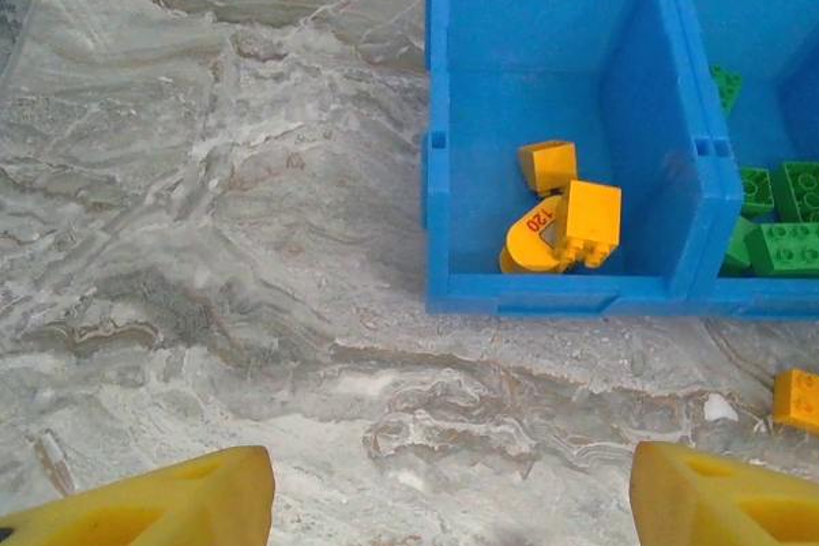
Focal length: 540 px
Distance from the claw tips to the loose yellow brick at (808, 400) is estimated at 325 mm.
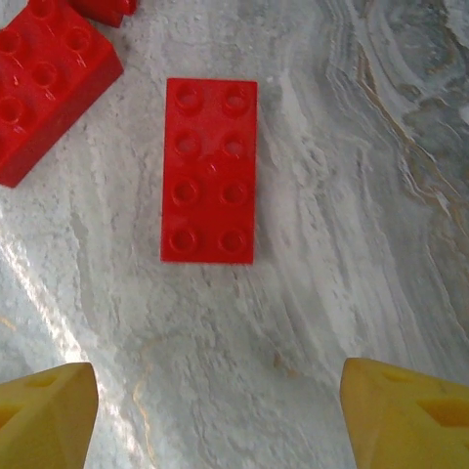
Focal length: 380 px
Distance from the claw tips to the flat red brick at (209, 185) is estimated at 63 mm.
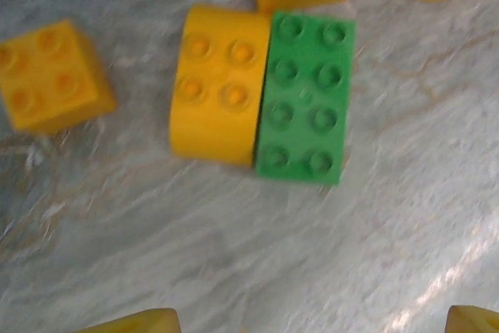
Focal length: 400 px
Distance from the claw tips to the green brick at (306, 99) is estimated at 86 mm.
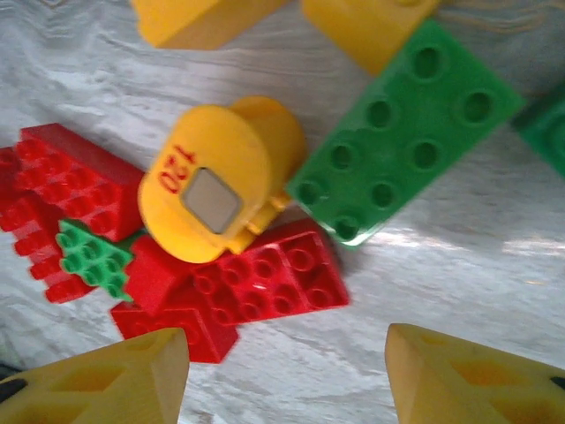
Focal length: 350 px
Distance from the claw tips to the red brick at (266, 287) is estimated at 44 mm.
